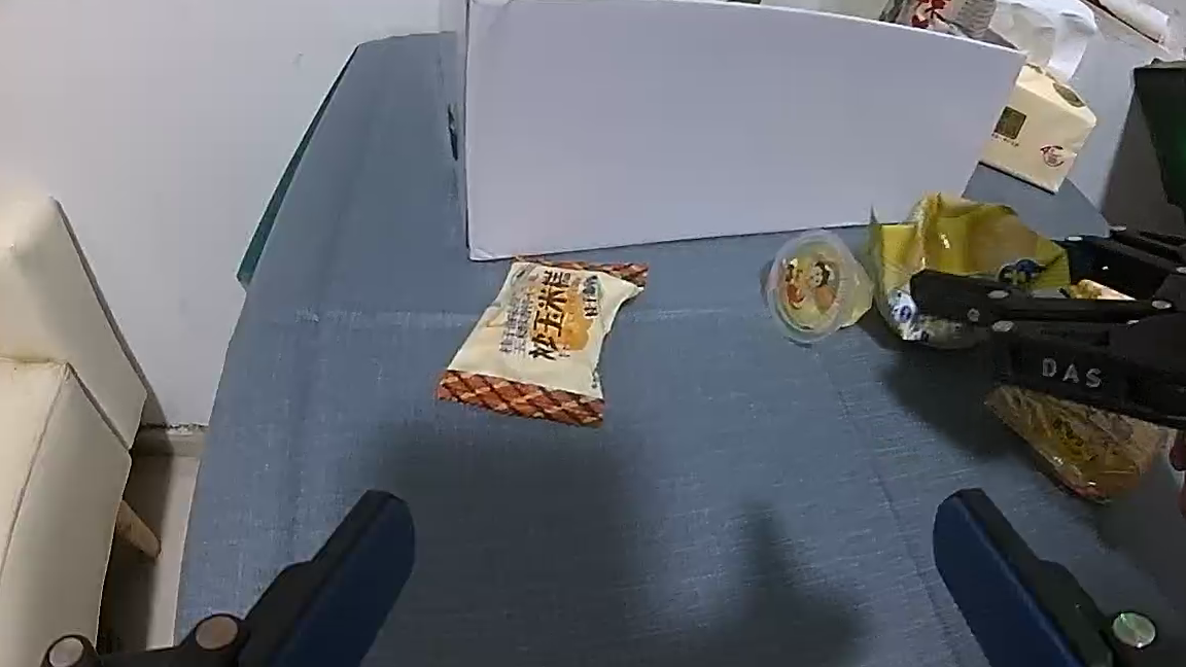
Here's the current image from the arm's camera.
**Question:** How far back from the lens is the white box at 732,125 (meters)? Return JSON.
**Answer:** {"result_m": 0.258}

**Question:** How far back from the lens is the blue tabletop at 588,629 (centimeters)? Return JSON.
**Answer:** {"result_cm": 16.8}

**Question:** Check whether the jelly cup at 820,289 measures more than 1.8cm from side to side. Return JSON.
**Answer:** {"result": true}

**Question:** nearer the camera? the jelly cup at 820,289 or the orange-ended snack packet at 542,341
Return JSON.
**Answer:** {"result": "orange-ended snack packet"}

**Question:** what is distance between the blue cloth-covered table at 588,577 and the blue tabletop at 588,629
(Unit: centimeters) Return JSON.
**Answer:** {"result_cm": 1.7}

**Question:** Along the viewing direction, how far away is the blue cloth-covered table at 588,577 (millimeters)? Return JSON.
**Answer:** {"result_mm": 180}

